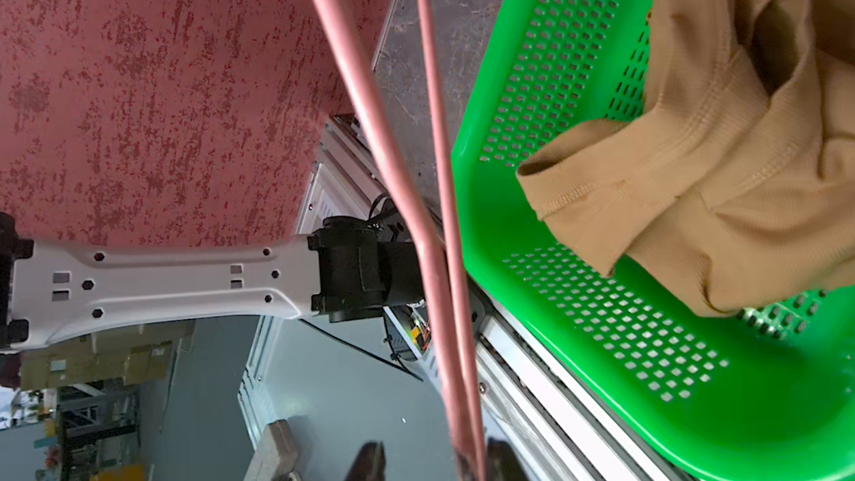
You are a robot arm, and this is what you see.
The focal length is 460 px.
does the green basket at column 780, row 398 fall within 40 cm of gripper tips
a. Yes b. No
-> a
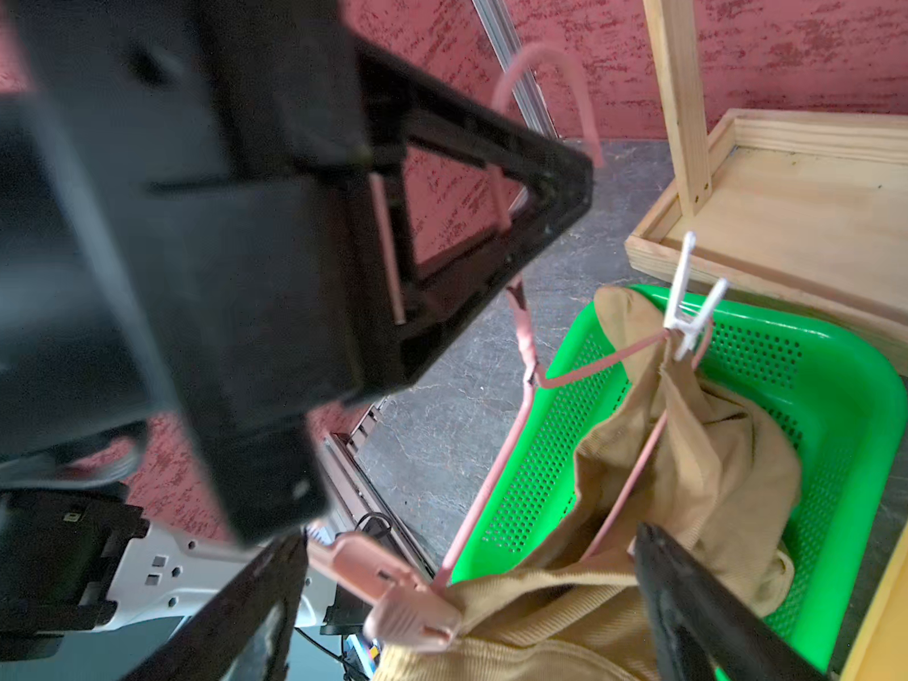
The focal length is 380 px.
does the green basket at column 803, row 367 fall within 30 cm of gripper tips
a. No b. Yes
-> a
